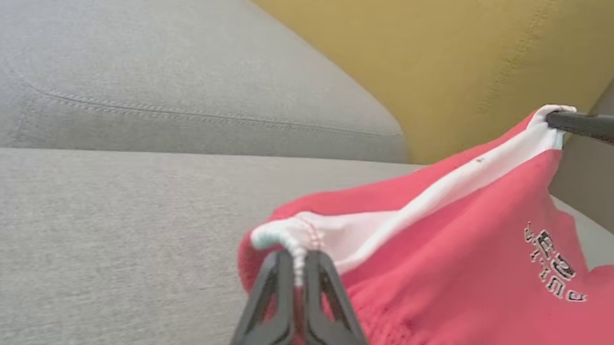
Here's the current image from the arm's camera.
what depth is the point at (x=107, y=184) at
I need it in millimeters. Roughly 245 millimeters
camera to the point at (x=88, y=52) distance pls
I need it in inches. Roughly 18.3 inches
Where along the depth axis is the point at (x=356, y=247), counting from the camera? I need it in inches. Roughly 5.3 inches
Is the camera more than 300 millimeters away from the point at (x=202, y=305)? Nope
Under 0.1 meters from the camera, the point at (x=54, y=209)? Nope
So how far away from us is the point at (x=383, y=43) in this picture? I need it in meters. Roughly 0.820 meters
